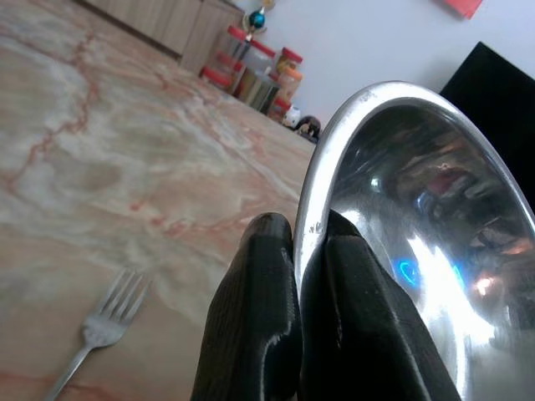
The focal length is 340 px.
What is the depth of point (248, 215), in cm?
39.5
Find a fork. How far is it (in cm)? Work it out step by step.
Location: (100, 331)
Edge pixels: (81, 326), (109, 345)
Size in pixels = sqrt((109 - 81)^2 + (345 - 326)^2) = 34 px
Real size ≈ 1.9 cm
Depth = focal length * real size / size in pixels = 340 * 1.9 / 34 = 19.0 cm
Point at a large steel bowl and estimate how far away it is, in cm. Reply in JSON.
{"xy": [418, 225], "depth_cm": 17.1}
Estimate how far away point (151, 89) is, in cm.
57.9
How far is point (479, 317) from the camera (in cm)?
17.0
